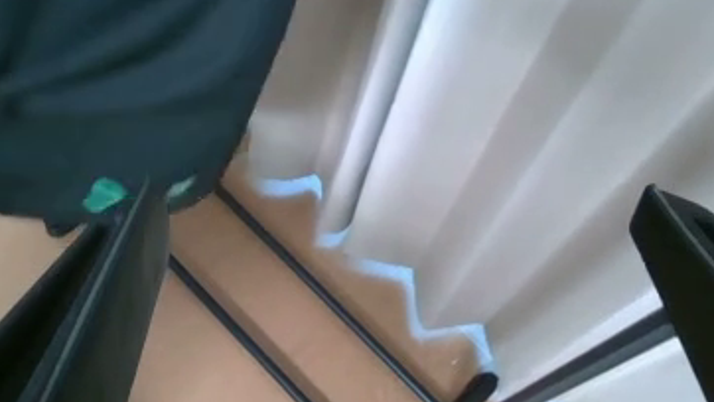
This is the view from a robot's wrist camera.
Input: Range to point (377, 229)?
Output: Depth: 1.099 m.
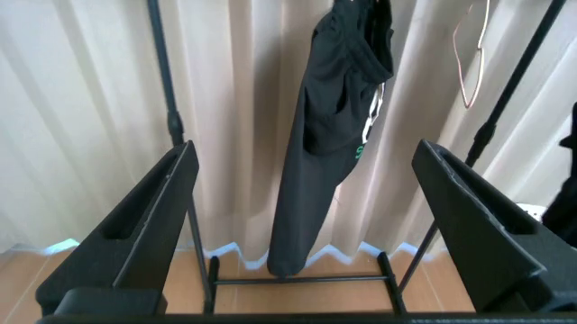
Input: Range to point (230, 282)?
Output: Depth: 1.215 m.
